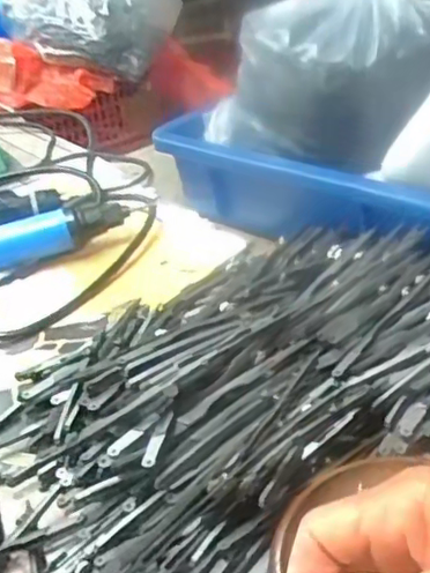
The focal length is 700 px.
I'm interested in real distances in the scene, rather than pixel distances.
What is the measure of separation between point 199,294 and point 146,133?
0.604 metres

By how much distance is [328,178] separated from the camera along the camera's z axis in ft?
1.571

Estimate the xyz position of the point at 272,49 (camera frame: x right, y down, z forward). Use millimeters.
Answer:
(39, -157, 479)

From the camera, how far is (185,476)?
1.089 feet

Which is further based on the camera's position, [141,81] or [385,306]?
[141,81]

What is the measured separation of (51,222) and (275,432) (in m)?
0.312

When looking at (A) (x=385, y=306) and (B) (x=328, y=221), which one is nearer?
(A) (x=385, y=306)

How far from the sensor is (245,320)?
0.390 m

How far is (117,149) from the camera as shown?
107.3cm

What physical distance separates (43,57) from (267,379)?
2.311 ft

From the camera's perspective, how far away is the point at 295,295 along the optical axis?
1.356 ft

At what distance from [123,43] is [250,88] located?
1.567 feet

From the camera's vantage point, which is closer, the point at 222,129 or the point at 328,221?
the point at 328,221

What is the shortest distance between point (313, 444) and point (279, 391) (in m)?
0.035

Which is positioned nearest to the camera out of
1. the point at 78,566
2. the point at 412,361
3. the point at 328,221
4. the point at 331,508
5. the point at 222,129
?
the point at 331,508

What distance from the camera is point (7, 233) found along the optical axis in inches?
22.59

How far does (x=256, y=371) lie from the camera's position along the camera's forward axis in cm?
37.0

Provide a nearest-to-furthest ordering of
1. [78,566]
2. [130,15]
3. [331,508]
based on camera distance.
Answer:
1. [331,508]
2. [78,566]
3. [130,15]

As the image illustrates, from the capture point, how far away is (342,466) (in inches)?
13.51

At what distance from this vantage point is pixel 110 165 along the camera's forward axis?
2.430ft

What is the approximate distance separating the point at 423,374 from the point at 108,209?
1.024 ft

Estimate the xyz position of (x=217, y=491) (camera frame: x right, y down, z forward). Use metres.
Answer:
(0.001, 0.095, 0.318)

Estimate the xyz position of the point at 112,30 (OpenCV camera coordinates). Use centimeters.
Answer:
(-12.8, -32.2, 92.5)
